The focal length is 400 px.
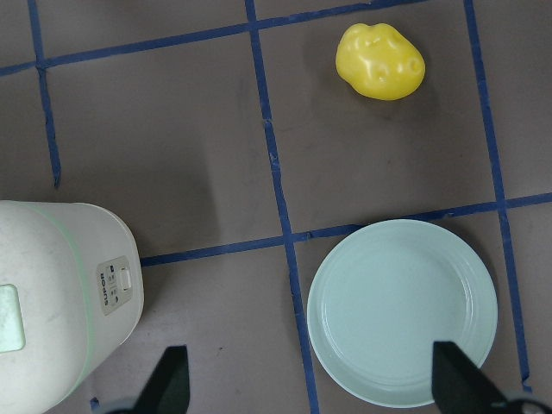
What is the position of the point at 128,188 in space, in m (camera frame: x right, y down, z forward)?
(-0.173, -0.018, 0.453)

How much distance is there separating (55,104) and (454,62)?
1.482 ft

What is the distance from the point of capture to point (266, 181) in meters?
0.45

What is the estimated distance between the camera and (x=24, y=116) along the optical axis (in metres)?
0.45

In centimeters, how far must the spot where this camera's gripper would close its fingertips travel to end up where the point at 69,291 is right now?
20.9

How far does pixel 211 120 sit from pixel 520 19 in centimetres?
36.2

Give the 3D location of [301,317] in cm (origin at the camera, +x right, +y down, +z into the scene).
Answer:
(2.3, 12.9, 45.3)

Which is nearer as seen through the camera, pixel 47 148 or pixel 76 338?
pixel 76 338

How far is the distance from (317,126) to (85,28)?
286 millimetres

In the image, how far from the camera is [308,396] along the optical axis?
1.488 ft

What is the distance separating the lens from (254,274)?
452 millimetres

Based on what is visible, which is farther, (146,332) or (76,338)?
(146,332)

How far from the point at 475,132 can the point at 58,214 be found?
0.42 meters

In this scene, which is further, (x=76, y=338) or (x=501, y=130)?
(x=501, y=130)

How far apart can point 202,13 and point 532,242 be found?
1.481ft

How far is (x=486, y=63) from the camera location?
442 mm

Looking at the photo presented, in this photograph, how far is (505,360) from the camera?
0.45 m

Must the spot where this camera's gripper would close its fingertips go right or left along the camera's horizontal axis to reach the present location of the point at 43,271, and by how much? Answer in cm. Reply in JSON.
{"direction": "left", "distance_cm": 17.6}

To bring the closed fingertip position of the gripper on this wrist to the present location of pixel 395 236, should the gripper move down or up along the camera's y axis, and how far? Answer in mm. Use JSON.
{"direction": "up", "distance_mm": 25}

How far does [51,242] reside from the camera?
0.940ft

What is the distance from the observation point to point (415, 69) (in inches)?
15.84

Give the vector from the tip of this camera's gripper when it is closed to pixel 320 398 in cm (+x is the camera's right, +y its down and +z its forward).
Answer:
(3.4, 16.1, 29.4)

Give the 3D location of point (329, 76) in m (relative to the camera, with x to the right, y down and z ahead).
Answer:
(0.054, -0.143, 0.445)

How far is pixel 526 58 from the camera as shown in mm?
441

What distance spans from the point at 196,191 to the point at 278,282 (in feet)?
0.45
